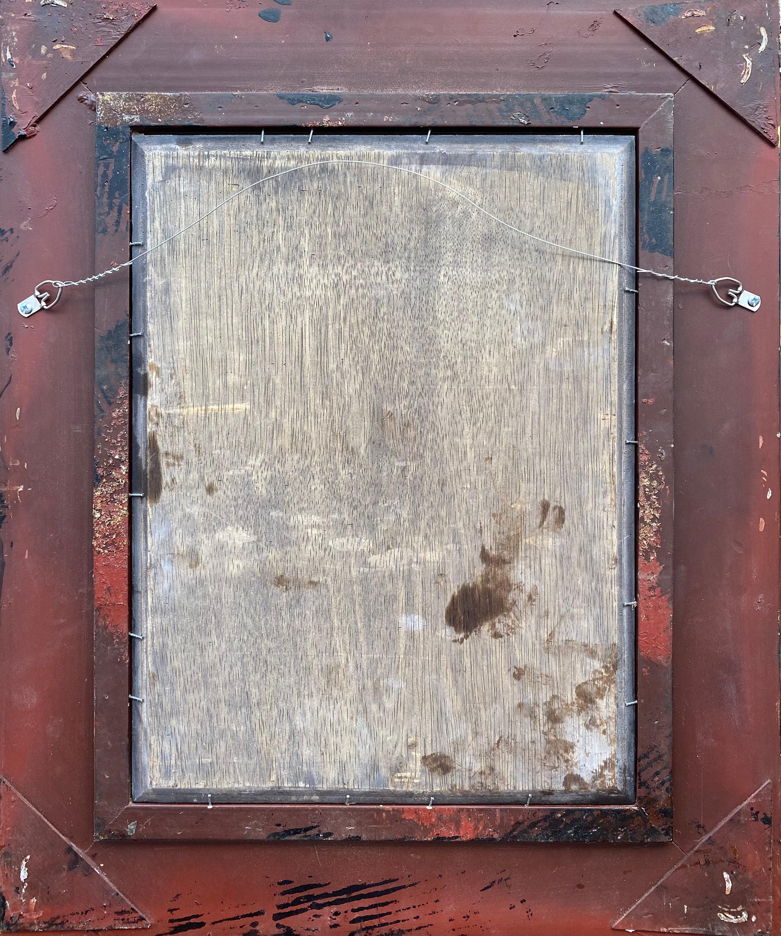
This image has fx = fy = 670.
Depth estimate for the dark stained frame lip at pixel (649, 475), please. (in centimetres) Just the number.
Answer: 41
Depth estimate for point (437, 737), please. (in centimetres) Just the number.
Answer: 42
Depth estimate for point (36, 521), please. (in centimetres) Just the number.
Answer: 42
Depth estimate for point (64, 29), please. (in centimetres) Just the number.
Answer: 42
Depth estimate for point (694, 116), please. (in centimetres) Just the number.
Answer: 42
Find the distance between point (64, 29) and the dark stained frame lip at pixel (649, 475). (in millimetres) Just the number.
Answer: 455
